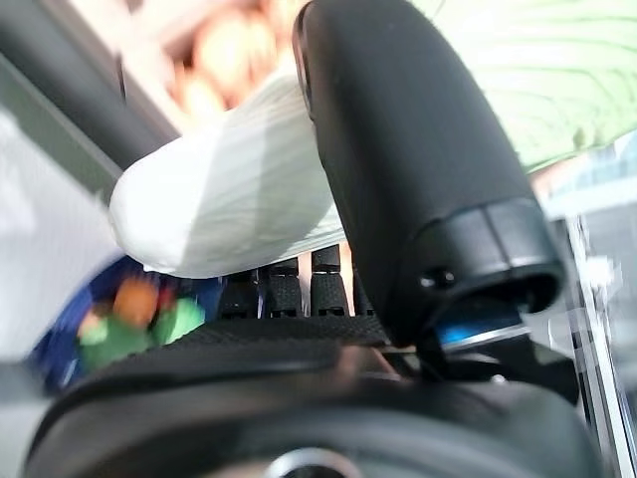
Determine whether the spot at pixel column 58, row 360 or the spot at pixel column 164, row 286 is closer to the camera.
spot at pixel column 58, row 360

Of the spot at pixel column 175, row 297 and the spot at pixel column 55, row 354, which is a longer way from the camera?
spot at pixel column 175, row 297

Length of the straight line joining the spot at pixel column 175, row 297 and the spot at pixel column 58, row 360 (cm)?
29.4

How far apart, point to point, are the spot at pixel column 55, row 354 and the spot at pixel column 164, row 286 (cm)?
29.2

